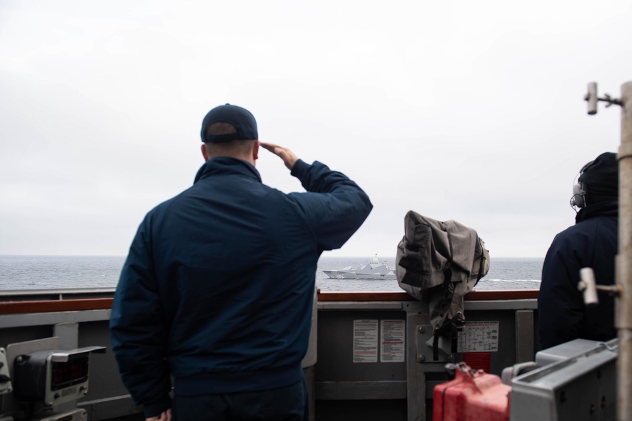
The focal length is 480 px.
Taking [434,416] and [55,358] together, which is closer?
[434,416]

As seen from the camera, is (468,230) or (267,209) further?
(468,230)

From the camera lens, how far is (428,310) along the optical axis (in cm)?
329

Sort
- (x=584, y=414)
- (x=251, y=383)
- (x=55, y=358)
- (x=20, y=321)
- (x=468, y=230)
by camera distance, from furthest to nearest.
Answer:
(x=468, y=230) → (x=20, y=321) → (x=55, y=358) → (x=251, y=383) → (x=584, y=414)

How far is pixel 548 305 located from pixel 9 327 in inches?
107

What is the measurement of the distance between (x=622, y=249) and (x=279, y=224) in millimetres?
1069

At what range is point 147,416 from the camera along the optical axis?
1748 millimetres

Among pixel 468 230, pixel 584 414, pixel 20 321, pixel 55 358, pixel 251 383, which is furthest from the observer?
pixel 468 230

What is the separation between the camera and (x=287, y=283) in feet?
5.73

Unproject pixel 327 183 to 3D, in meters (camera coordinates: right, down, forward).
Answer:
(0.05, -0.11, 2.07)

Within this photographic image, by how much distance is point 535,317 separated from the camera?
11.2 feet

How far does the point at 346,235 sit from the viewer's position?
1946 millimetres

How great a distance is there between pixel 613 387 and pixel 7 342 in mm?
2750

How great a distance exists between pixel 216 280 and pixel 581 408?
113 centimetres

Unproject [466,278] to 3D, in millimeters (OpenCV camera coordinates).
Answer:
(948, 427, 3033)

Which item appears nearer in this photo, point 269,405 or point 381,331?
point 269,405

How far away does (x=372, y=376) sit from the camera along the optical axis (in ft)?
11.1

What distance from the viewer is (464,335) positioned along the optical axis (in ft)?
11.0

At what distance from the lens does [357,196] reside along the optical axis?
1974mm

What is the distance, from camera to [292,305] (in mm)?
1749

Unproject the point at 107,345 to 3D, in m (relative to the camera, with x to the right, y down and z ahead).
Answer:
(-1.25, 0.81, 2.87)

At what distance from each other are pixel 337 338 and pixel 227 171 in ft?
6.28

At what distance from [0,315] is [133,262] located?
1.30 metres
